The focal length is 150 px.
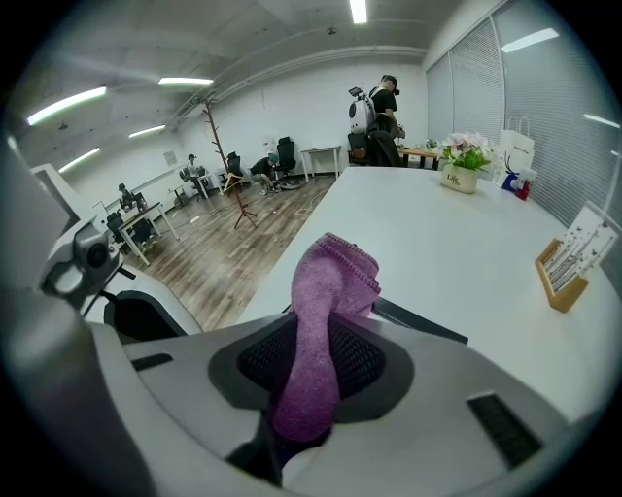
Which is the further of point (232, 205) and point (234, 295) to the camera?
point (232, 205)

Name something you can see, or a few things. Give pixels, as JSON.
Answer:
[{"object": "person", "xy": [381, 106]}]

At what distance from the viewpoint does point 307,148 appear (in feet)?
11.812

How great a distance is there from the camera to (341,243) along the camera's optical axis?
0.129m

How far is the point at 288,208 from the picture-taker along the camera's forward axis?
2.405m

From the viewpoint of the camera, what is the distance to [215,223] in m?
2.410

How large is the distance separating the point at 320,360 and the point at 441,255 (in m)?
0.203

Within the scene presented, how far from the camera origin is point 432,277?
0.477ft

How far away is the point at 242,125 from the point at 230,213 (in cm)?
314.9

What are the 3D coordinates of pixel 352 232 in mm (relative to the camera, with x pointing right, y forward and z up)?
(64, 238, 21)

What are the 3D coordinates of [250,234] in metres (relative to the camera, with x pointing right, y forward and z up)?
(-0.859, 1.896, 0.145)

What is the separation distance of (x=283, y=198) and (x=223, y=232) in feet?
4.376

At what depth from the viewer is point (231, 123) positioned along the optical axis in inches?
137.07

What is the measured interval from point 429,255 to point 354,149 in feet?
12.919

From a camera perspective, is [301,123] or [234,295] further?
[301,123]

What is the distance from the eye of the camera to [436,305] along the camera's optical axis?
0.389 feet

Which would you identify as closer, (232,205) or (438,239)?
(438,239)

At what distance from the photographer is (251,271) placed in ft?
4.412
